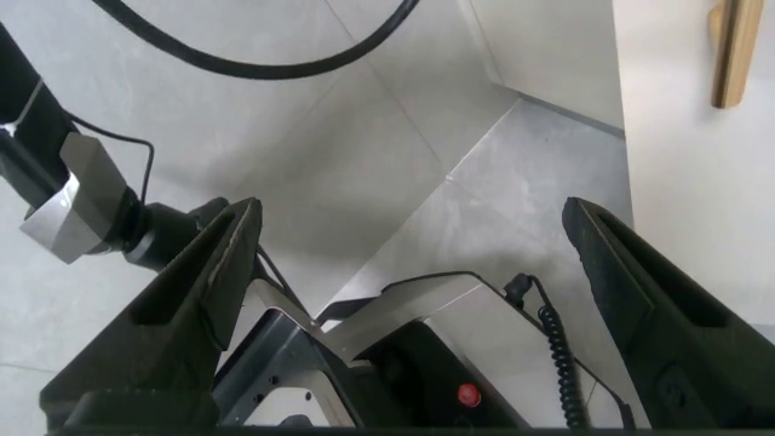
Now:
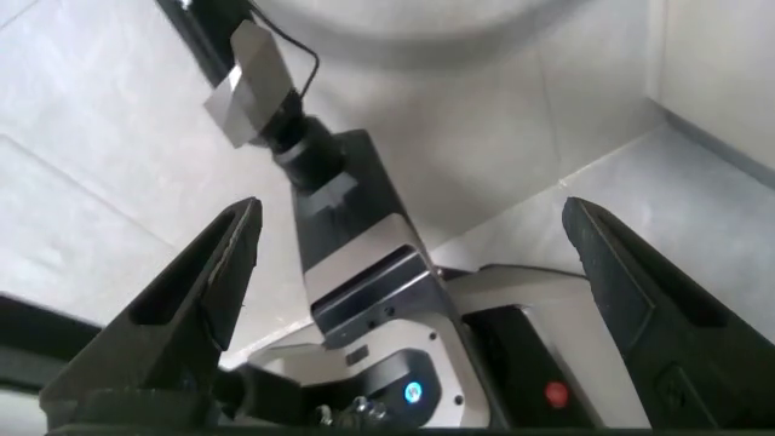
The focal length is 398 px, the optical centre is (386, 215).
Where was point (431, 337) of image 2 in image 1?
[307, 397]
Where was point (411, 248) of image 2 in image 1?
[275, 311]
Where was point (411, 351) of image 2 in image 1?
[291, 418]
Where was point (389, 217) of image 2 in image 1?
[251, 284]
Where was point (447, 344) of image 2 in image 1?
[322, 400]
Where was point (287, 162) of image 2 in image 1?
[141, 258]
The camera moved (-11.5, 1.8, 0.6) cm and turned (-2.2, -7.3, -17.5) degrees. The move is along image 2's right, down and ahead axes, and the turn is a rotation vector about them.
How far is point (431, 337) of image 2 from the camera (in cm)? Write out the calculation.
Same point in image 1: (307, 397)
Lens distortion: small
Corrected for the turn = (307, 397) rotated by (2.2, 7.3, 17.5) degrees = (312, 352)
Shift in x = 312 − 431 = -119 px
Pixels from centre = 312 − 386 = -74 px
Depth = (focal length × move right − pixels from centre × move ahead) ÷ shift = (398 × (-11.5) − (-74) × 0.6) ÷ (-119) = (-4577 − (-44.4)) ÷ (-119) = -4532.6 ÷ (-119) = 38.1 cm
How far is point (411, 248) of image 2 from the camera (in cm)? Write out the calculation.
Same point in image 1: (275, 311)
Lens distortion: small
Corrected for the turn = (275, 311) rotated by (2.2, 7.3, 17.5) degrees = (308, 264)
Shift in x = 308 − 411 = -103 px
Pixels from centre = 308 − 386 = -78 px
Depth = (focal length × move right − pixels from centre × move ahead) ÷ shift = (398 × (-11.5) − (-78) × 0.6) ÷ (-103) = (-4577 − (-46.8)) ÷ (-103) = -4530.2 ÷ (-103) = 44.0 cm
